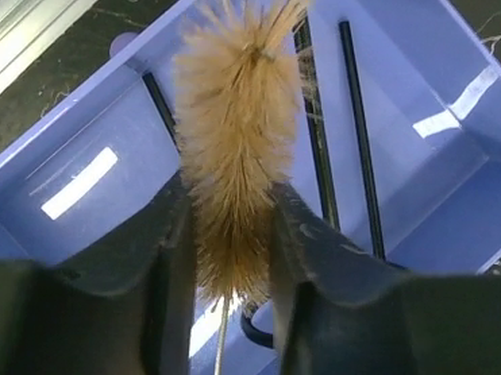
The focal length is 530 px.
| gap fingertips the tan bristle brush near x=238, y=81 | 5.5 centimeters |
